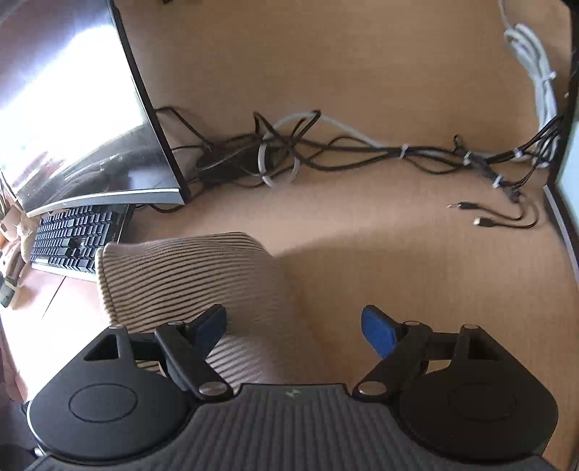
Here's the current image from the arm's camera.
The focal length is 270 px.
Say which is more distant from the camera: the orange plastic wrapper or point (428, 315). Not visible.
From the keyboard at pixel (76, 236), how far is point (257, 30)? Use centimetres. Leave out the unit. 42
